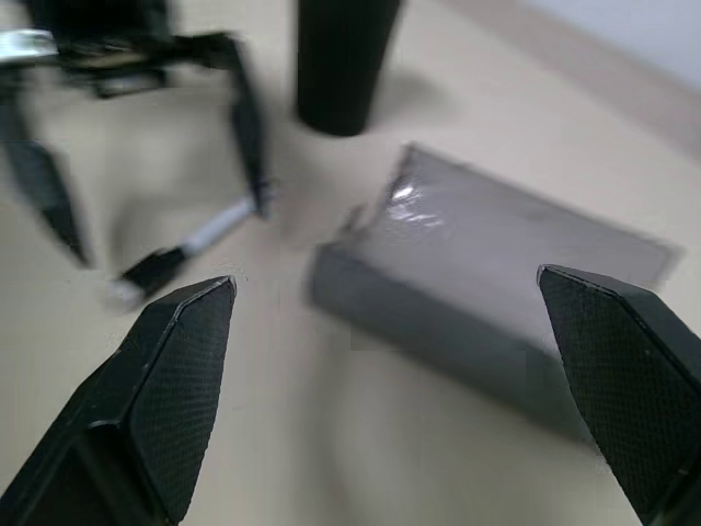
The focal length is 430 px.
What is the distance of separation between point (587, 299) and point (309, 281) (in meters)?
0.12

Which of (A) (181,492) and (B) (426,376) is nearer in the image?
(A) (181,492)

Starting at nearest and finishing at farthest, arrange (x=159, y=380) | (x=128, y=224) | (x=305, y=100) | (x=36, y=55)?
(x=159, y=380), (x=36, y=55), (x=128, y=224), (x=305, y=100)

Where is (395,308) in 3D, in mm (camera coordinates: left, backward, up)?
(-21, -179, -19)

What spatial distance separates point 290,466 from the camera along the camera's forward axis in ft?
0.49

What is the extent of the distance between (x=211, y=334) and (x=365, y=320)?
110 mm

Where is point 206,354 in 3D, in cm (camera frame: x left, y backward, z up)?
(2.6, -8.2, -1.8)

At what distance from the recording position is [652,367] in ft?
0.21

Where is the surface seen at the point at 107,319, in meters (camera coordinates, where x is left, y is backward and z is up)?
(0.098, -0.178, -0.024)

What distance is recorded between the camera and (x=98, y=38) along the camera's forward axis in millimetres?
162

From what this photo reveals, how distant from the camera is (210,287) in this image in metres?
0.09

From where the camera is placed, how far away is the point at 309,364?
6.98 inches

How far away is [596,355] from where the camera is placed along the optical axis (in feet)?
0.26

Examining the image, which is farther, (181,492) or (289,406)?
(289,406)

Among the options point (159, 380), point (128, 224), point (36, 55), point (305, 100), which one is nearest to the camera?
point (159, 380)

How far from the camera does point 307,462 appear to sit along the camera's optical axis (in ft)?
0.49

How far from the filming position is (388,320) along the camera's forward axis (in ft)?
0.60

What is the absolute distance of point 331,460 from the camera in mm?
152

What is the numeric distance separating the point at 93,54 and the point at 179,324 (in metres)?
0.15

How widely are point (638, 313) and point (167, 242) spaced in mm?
195

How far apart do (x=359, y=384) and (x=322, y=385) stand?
0.050 feet

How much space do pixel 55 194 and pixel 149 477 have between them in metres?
0.14
